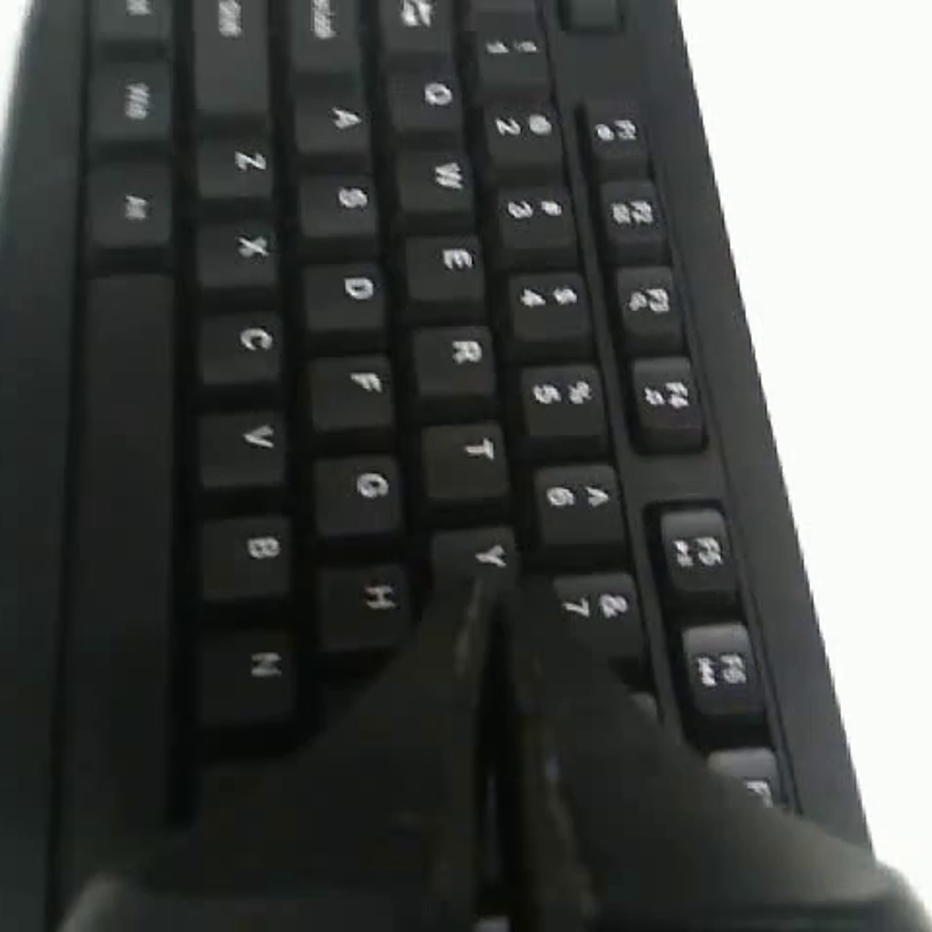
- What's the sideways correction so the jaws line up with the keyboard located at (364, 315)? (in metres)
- 0.022 m to the left
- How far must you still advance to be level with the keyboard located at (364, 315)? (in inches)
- About 2.8 in
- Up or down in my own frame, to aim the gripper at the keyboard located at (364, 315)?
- Up
